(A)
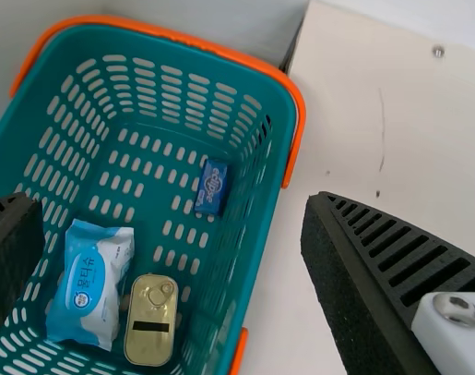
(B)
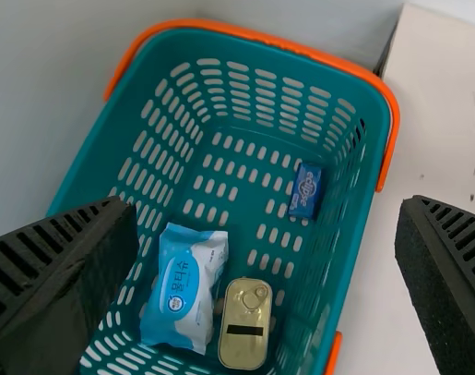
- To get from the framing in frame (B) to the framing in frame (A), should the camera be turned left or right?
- Right
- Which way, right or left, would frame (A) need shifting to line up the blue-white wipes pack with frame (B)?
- Right
